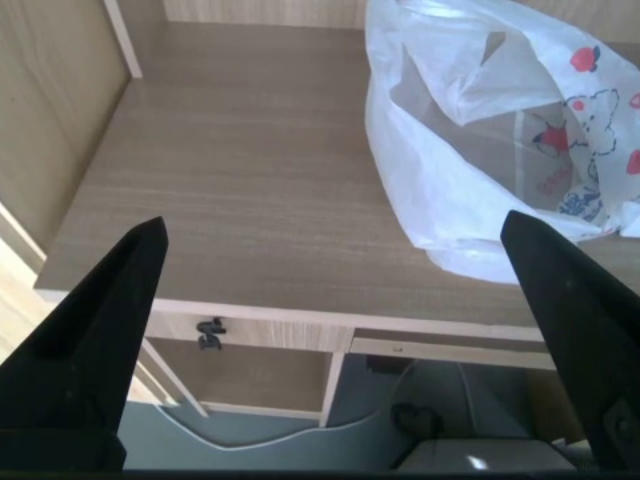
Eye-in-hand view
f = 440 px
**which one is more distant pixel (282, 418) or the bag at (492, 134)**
Pixel (282, 418)

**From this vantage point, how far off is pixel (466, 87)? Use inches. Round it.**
~20 in

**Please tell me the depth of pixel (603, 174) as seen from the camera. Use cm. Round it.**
~45 cm

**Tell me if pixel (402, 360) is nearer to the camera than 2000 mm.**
Yes

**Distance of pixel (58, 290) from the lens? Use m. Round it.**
~0.41 m

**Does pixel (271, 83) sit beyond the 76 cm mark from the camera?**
No

